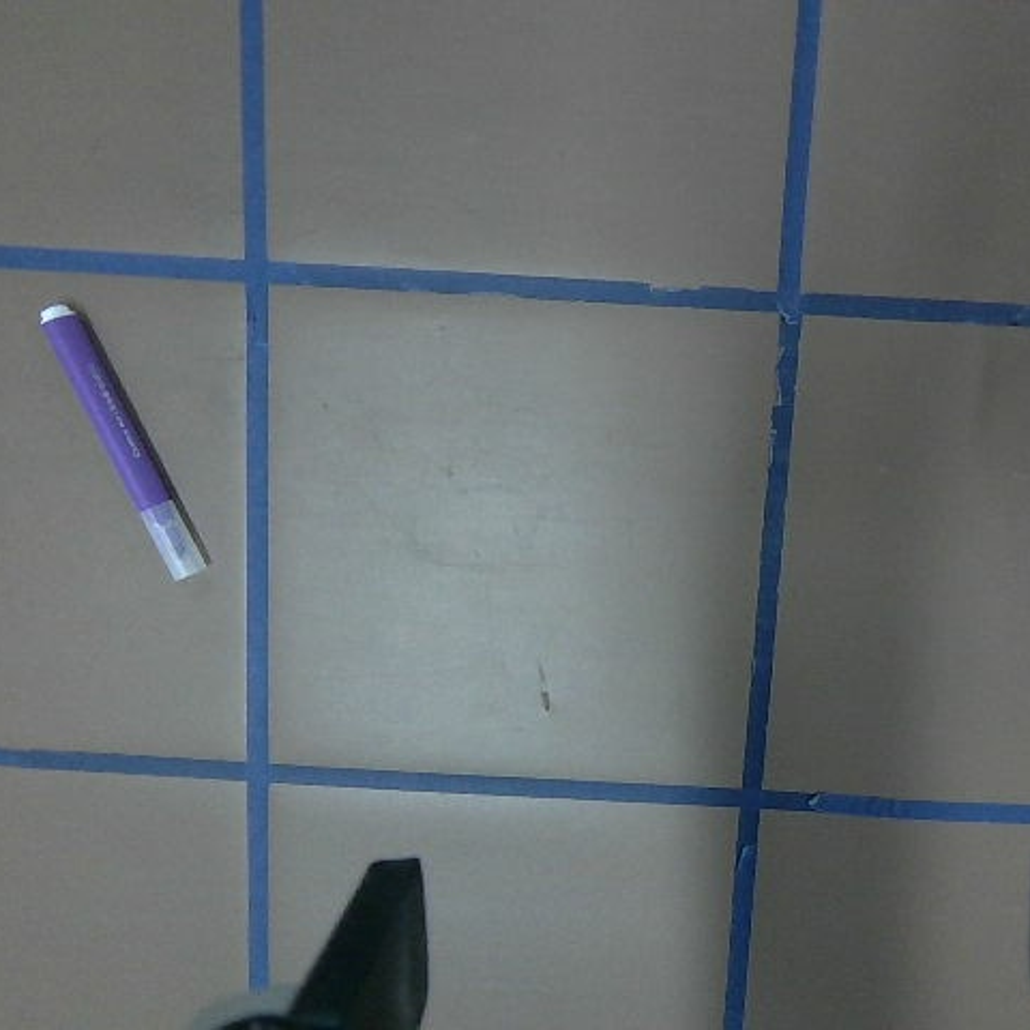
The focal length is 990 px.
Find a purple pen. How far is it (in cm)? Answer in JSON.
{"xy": [84, 363], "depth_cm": 44.6}
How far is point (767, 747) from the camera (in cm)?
48.6
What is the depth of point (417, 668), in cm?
48.0
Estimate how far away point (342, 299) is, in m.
0.451
